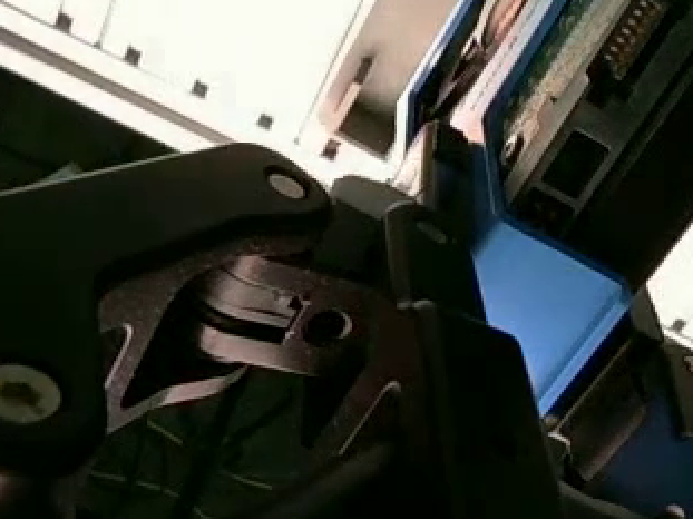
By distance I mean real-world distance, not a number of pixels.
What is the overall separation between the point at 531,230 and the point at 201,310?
0.05m

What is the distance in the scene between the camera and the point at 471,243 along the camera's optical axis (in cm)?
12.7

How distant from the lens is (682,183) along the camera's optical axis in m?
0.12

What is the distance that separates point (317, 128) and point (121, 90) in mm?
112

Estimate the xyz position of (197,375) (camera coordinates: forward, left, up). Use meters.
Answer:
(0.108, 0.018, -0.014)

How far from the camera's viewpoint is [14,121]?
1460 millimetres

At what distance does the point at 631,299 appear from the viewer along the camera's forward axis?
12.9 cm

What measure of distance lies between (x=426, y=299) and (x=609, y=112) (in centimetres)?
4.3

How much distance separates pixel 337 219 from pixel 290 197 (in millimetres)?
10

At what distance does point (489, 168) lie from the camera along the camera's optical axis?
14.0 centimetres

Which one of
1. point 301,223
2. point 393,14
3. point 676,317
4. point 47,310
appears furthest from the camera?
point 676,317

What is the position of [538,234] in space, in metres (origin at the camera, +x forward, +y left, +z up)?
(0.124, -0.027, 0.004)

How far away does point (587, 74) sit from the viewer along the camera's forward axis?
122 mm

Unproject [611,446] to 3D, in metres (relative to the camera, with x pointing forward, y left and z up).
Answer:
(0.121, -0.037, -0.026)

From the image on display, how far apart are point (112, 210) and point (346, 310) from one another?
0.03m

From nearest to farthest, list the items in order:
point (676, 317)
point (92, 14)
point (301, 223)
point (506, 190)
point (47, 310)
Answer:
1. point (47, 310)
2. point (301, 223)
3. point (506, 190)
4. point (92, 14)
5. point (676, 317)

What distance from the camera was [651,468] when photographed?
0.351ft

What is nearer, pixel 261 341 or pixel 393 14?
pixel 261 341

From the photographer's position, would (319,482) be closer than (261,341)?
Yes

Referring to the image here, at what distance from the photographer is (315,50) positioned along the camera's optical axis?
0.49 m

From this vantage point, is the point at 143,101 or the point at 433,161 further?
the point at 143,101

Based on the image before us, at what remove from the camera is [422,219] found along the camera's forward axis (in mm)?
119
